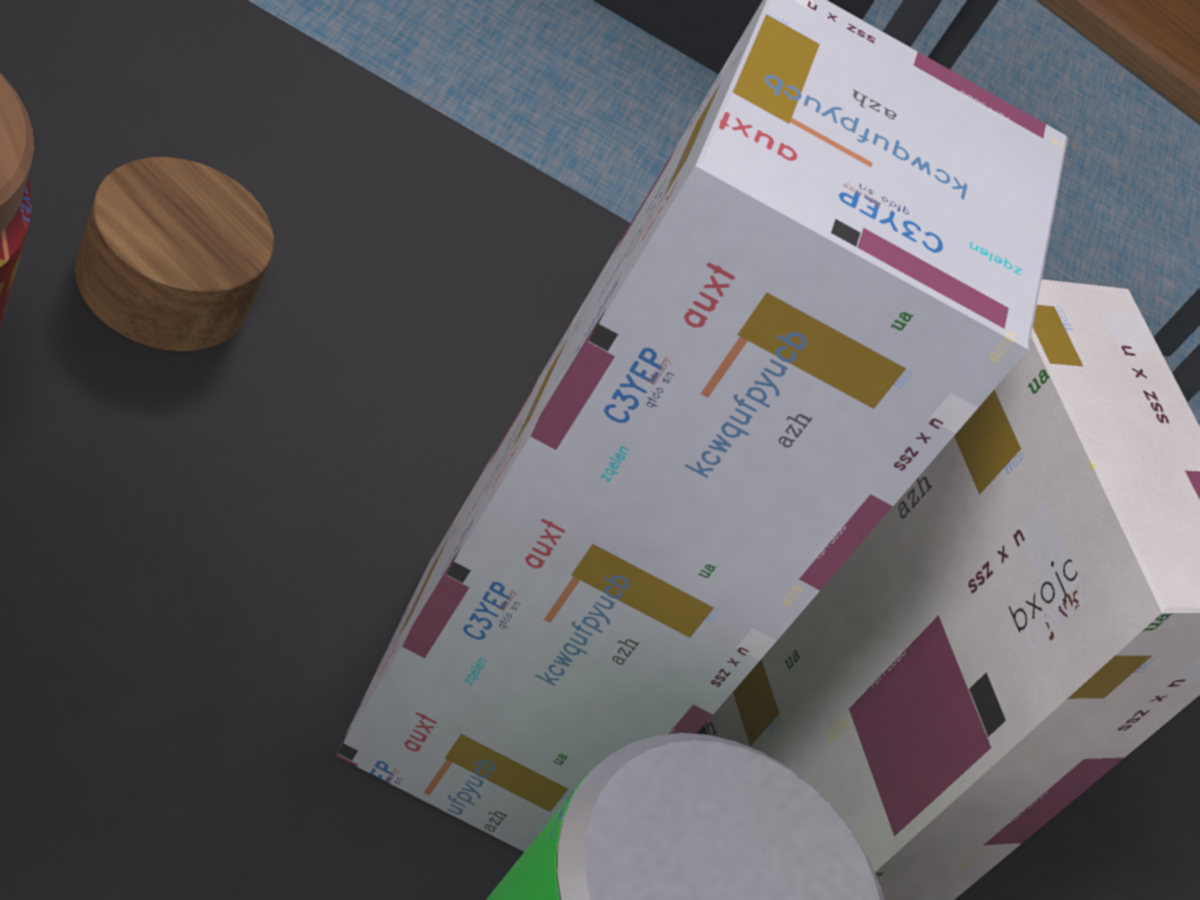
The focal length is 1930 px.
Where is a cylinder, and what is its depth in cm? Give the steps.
Position in the image: (173, 253)
Opposite edges: (144, 343), (203, 165)
Span in pixels = √((203 - 144)² + (343 - 165)²) = 188 px
Real span ≈ 5.7 cm
Depth = focal length · real span / span in pixels = 1930 · 5.7 / 188 = 58.5 cm
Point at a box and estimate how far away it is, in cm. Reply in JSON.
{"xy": [720, 415], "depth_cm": 38.0}
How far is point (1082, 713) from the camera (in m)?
0.423
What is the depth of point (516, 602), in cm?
43.5
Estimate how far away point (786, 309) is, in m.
0.359
